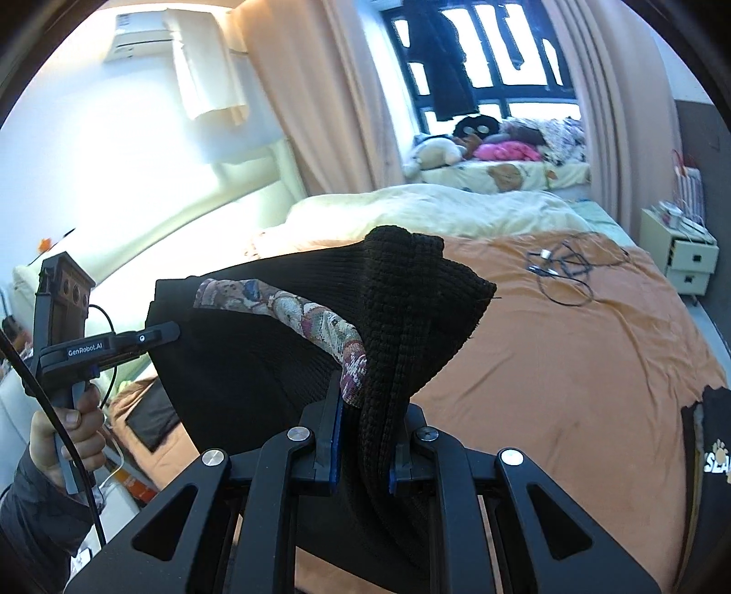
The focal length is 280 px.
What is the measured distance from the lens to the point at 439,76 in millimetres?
1457

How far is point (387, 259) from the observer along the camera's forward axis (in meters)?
0.083

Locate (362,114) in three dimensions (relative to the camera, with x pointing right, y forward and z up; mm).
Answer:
(25, 1347, 1086)

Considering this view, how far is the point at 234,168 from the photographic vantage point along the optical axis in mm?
1413

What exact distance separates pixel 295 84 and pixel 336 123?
409 mm

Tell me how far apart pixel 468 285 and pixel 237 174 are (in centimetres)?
172.5

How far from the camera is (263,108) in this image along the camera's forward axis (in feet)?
4.918

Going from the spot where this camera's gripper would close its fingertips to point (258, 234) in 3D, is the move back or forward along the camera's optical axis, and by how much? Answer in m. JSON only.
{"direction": "forward", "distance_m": 1.121}

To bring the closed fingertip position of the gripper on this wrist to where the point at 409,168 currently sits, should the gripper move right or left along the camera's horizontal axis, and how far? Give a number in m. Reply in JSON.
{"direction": "right", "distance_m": 0.310}

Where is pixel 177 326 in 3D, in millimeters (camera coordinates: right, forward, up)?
(-143, 194, -15)

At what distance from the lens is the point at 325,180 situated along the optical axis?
168.0 cm

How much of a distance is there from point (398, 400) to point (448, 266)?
4.3cm

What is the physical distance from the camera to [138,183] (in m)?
0.895

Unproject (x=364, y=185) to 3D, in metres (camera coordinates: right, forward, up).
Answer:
(0.037, 1.616, 0.740)

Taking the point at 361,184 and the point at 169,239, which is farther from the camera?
the point at 361,184

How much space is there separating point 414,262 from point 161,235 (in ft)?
4.482

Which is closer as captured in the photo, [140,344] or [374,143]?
[140,344]

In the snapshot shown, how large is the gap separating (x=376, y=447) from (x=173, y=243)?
135.4 cm

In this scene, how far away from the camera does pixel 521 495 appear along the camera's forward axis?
50 millimetres

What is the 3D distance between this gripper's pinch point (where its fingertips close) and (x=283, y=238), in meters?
1.189

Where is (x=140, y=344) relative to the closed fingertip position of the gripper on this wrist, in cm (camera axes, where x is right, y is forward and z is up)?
(-18.8, 6.2, 0.5)

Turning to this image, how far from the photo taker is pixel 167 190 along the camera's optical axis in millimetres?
1041

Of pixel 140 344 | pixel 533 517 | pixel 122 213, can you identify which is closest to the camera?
pixel 533 517

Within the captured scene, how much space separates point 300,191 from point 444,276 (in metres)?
1.901

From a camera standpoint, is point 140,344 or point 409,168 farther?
point 409,168

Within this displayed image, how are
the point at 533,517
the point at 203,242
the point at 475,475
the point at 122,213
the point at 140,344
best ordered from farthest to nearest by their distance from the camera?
the point at 203,242, the point at 122,213, the point at 140,344, the point at 475,475, the point at 533,517

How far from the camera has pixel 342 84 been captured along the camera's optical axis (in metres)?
1.276
